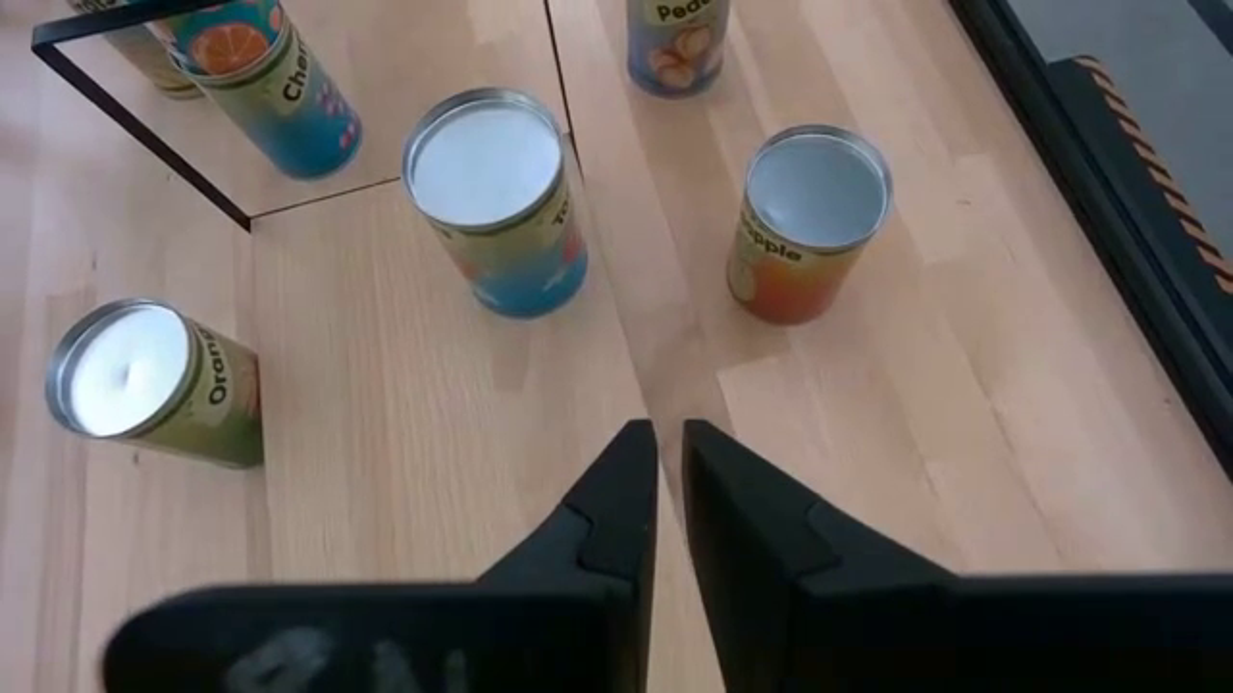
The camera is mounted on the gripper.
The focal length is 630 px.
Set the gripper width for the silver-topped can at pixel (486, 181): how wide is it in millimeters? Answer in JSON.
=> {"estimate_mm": 56}
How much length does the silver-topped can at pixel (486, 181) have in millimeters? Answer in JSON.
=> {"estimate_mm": 110}
